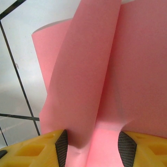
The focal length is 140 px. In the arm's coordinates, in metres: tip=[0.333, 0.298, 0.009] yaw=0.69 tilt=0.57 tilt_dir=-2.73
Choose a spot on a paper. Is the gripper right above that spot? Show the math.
Paper: pixel (138, 69)
Where the gripper would land: (95, 135)
Gap right in the image ≈ 0.025 m
Gap up in the image ≈ 0.048 m
Image right, in the arm's axes = (cos(yaw), sin(yaw)) = (cos(0.69), sin(0.69)) = (0.771, 0.637)
Image up, in the arm's axes = (-sin(yaw), cos(yaw)) = (-0.637, 0.771)
Move = gap right * image right + gap up * image up = 0.025 * (0.771, 0.637) + 0.048 * (-0.637, 0.771) = (-0.011, 0.053) m
New position = tip + move = (0.333, 0.298) + (-0.011, 0.053) = (0.322, 0.351) m
Length of the move = sqrt((-0.011)^2 + 0.053^2) = 0.054 m
Lined up (within 0.02 m)? 0.054 >= 0.02, so no
